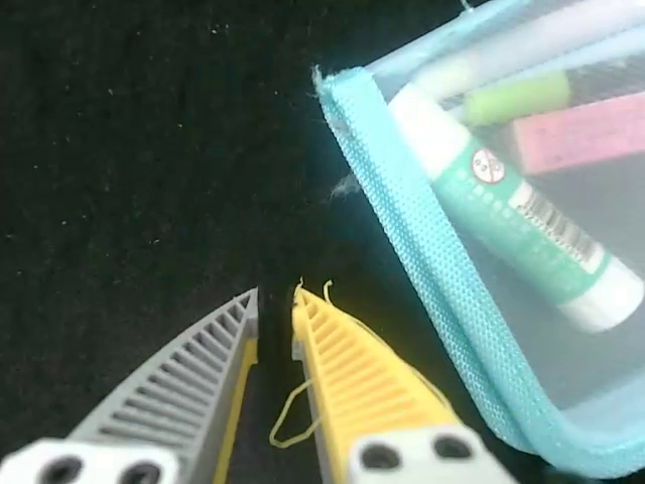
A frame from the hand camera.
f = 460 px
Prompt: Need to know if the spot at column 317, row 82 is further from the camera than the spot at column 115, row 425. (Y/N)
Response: Y

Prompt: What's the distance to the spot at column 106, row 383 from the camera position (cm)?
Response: 14.4

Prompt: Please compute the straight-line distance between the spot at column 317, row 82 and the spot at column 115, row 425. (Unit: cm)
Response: 11.1

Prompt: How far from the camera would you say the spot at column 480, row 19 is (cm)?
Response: 14.2

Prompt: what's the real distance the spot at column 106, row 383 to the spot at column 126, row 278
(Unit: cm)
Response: 3.3

